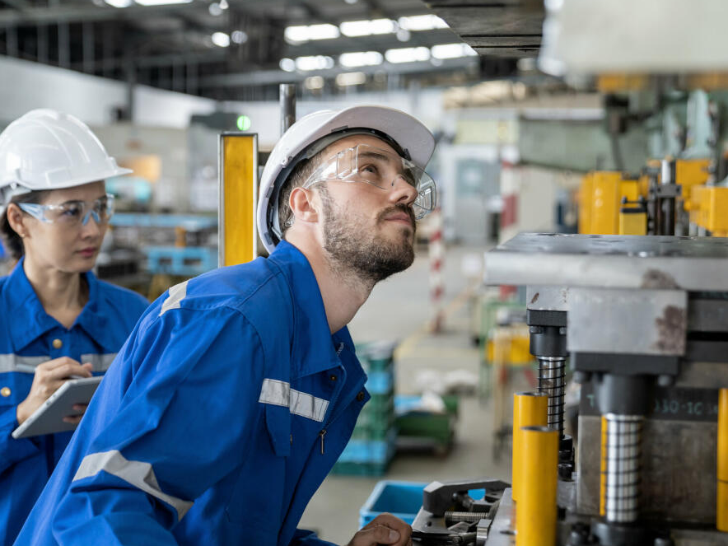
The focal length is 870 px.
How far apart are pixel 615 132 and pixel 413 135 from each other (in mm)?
4016

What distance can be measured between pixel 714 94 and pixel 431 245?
21.3ft

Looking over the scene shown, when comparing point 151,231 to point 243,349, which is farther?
point 151,231

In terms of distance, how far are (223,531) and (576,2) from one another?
1010 mm

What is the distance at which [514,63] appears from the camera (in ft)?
31.9

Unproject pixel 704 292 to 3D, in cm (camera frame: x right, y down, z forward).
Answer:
(43, 2, 110)

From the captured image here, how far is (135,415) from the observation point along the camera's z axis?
4.15 ft

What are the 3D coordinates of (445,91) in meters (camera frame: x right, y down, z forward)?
(1.95, -4.36, 20.94)

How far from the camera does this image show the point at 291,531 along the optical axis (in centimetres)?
165

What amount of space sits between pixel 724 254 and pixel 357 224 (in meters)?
0.69

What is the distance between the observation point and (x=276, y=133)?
72.1 ft

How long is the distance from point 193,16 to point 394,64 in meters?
5.13

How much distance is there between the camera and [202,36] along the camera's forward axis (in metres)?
17.7

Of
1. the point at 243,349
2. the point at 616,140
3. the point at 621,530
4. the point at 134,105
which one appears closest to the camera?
the point at 621,530

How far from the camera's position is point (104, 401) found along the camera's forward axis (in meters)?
1.48

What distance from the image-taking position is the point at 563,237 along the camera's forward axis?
5.06 ft

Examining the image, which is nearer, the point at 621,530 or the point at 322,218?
the point at 621,530

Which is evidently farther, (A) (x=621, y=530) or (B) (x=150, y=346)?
(B) (x=150, y=346)

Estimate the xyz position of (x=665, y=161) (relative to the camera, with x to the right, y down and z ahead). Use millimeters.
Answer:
(952, -354, 2768)

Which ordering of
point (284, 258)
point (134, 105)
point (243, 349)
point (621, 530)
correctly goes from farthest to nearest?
point (134, 105) > point (284, 258) > point (243, 349) > point (621, 530)

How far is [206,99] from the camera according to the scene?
2232 centimetres

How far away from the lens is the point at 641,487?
47.4 inches

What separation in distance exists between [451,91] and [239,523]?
65.0 ft
